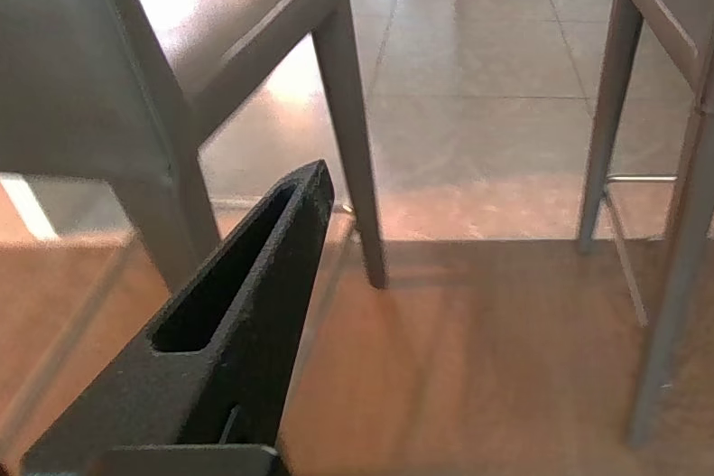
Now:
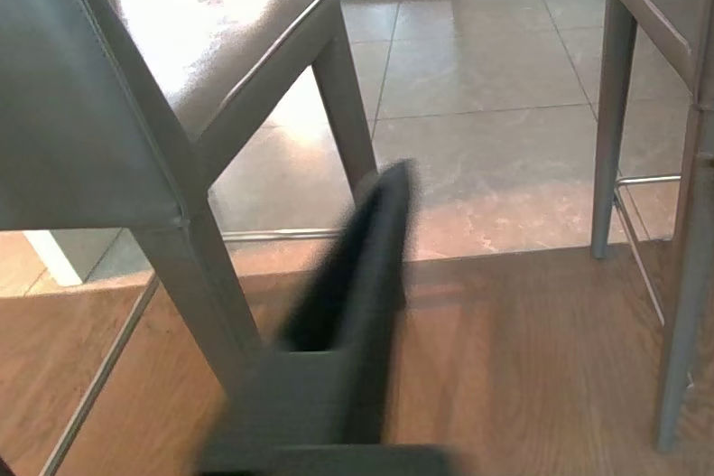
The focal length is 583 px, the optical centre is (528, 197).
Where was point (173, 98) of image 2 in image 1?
[171, 52]
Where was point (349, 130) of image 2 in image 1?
[345, 103]
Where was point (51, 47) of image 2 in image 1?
out of view
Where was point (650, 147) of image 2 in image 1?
[643, 146]
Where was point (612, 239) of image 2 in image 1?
[598, 235]
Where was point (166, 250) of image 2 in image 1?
[151, 209]
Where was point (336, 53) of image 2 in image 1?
[337, 24]
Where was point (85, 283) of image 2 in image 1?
[60, 237]
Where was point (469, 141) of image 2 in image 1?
[463, 125]
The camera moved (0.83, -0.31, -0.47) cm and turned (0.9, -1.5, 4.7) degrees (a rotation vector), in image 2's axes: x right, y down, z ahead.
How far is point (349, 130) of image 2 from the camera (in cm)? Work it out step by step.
Match in image 1: (345, 103)
Lens distortion: small
With the camera's turn undone = (345, 103) rotated by (-0.9, 1.5, -4.7) degrees = (355, 128)
Parallax in x = 355 − 349 = 6 px, too small to triangulate
Estimated depth ≈ 78.3 cm
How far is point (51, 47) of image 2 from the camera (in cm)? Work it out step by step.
Match in image 1: out of view, so can't triangulate
Estimated depth ≈ 31.2 cm
